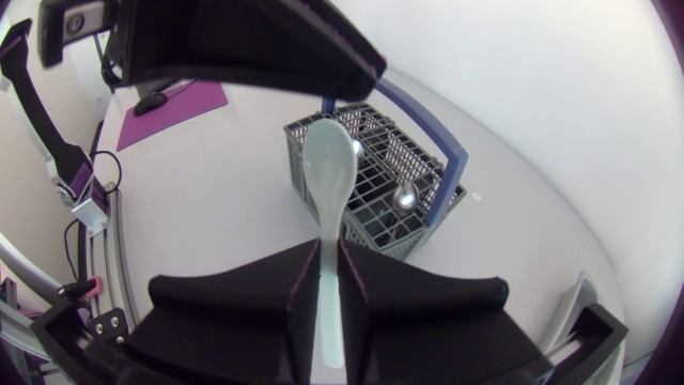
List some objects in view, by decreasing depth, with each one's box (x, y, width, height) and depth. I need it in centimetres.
purple mouse pad: [116, 81, 112, 70], 59.2 cm
black computer mouse: [134, 92, 34, 25], 55.1 cm
metal spoon: [392, 181, 27, 37], 23.6 cm

